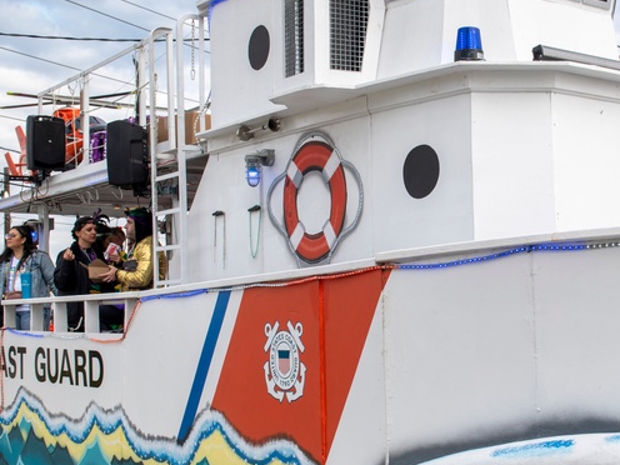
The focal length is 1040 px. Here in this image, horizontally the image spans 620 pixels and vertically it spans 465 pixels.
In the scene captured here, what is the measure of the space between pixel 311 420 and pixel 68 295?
143 inches

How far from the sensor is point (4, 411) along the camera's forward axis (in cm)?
885

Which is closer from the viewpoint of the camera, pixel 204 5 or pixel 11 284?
pixel 204 5

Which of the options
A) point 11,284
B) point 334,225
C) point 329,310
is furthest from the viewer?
point 11,284

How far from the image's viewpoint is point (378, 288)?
4494mm

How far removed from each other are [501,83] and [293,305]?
5.22 feet

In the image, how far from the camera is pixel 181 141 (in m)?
7.12

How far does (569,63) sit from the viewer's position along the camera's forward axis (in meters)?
5.40

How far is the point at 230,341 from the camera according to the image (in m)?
5.59

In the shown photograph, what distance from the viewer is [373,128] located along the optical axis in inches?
226

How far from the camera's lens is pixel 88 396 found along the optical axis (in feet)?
24.0

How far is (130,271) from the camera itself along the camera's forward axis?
7.48 metres

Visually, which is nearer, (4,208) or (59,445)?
(59,445)

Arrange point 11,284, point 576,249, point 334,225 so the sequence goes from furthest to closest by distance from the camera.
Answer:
1. point 11,284
2. point 334,225
3. point 576,249

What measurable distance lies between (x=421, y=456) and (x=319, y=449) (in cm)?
69

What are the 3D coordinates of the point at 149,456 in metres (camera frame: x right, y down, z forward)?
(-0.97, 1.36, 6.39)

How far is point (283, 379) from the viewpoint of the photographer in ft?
16.7

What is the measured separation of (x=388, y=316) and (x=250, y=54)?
9.20 feet

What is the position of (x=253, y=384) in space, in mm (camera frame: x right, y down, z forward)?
(-288, 774, 5341)

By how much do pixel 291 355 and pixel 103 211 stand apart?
18.3 feet

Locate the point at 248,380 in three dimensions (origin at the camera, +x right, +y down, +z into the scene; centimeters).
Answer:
(-32, 76, 539)

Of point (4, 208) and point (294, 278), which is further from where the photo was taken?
point (4, 208)

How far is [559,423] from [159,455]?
3.18 meters
